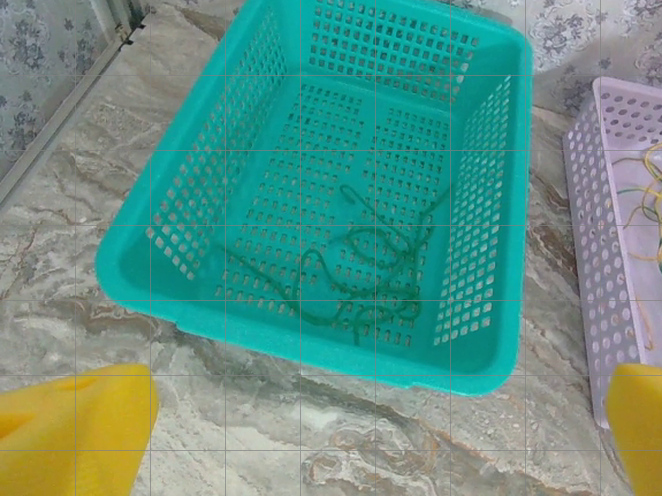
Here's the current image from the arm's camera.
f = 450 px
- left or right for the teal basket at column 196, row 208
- Left
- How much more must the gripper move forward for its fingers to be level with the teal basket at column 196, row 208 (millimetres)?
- 249 mm
